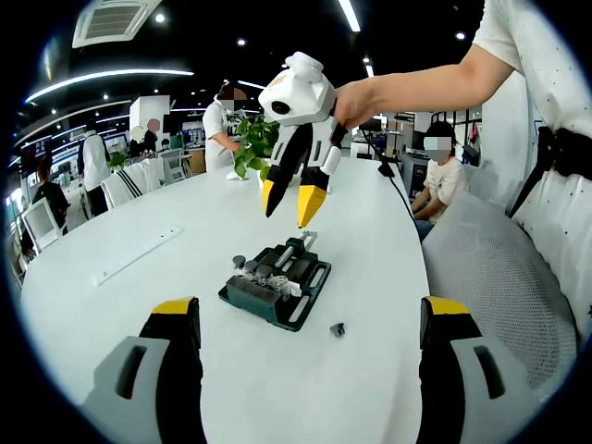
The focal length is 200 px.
Please tell me the depth of pixel 206,99 as seen from the camera. Roughly is fine. Tell me briefly.
The distance between the lens and pixel 206,99 is 469 centimetres.
What's the depth of pixel 351,210 in this frame? Roughly is fine. Tell me briefly.
Looking through the camera, pixel 351,210 is about 59 centimetres away.
Pixel 298,176: more than 66 centimetres from the lens or not? Reply YES or NO.
YES
Estimate the distance between the camera and pixel 441,196. Roughly is fine. Tell me briefly.
The distance from the camera to pixel 441,196 is 94 centimetres.
how far away is pixel 450,298 from the camera in this shot
Roughly is fine. Tell me briefly.
The camera sees pixel 450,298 at a depth of 24 centimetres.
